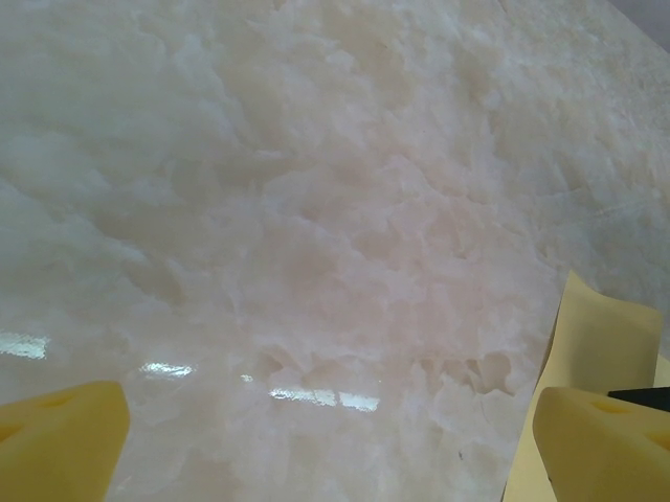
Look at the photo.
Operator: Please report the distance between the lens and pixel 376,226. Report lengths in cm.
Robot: Somewhere near 24 cm.
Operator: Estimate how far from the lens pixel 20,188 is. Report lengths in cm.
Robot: Roughly 16 cm.
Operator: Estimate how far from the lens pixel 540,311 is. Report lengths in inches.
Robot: Somewhere near 12 in.
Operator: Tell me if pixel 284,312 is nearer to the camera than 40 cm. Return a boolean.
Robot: true
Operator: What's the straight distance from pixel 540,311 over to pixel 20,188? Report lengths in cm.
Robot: Close to 32 cm.
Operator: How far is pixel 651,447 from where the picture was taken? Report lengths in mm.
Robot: About 64 mm from the camera.
